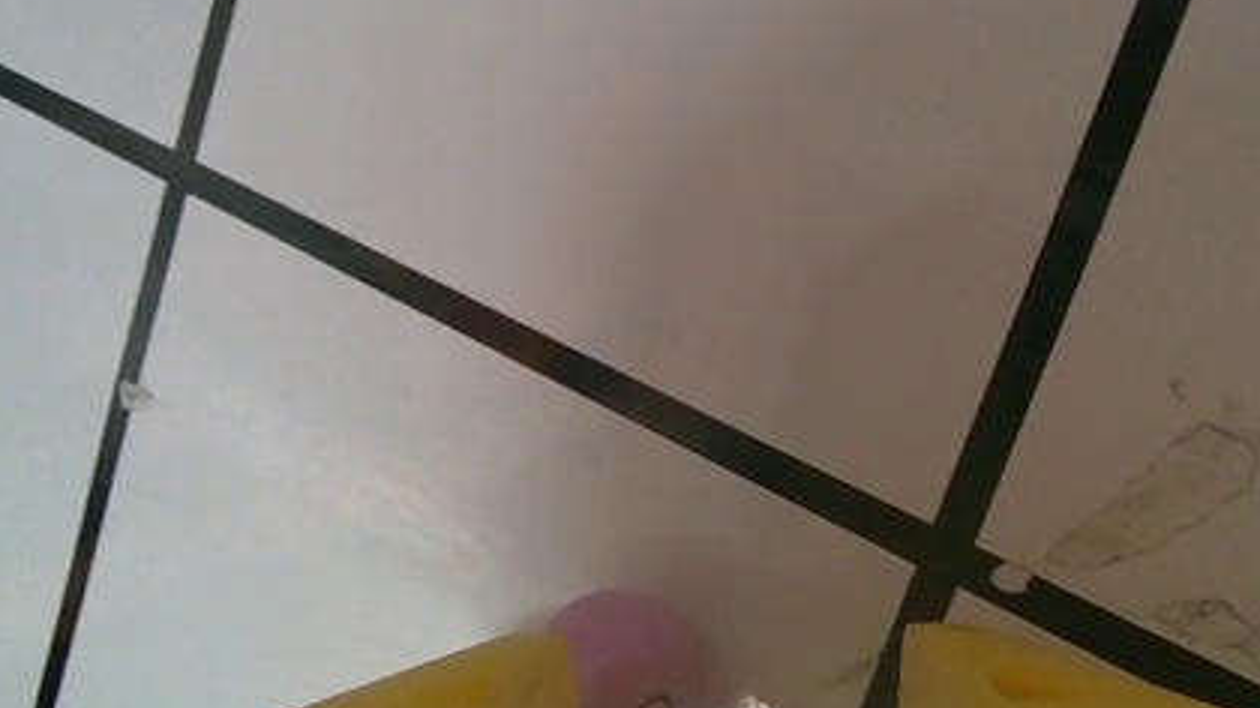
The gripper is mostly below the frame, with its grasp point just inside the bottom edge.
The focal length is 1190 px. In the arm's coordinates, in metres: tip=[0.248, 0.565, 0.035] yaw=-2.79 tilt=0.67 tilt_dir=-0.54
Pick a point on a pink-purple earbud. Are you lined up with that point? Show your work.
Pink-purple earbud: at (628, 706)
Going straight down, the gripper lands at: (816, 635)
Error right in the image ≈ -0.013 m
Error up in the image ≈ -0.005 m
Image right, in the arm's axes = (cos(yaw), sin(yaw)) = (cos(-2.79), sin(-2.79)) = (-0.939, -0.344)
Image up, in the arm's axes = (-sin(yaw), cos(yaw)) = (0.344, -0.939)
Move = error right × image right + error up × image up = -0.013 × (-0.939, -0.344) + (-0.005) × (0.344, -0.939) = (0.010, 0.009) m
Target = tip + move = (0.248, 0.565) + (0.010, 0.009) = (0.258, 0.574) m
Distance to move = √(0.010² + 0.009²) = 0.013 m
Lined up (within 0.02 m)? 0.013 < 0.02, so yes
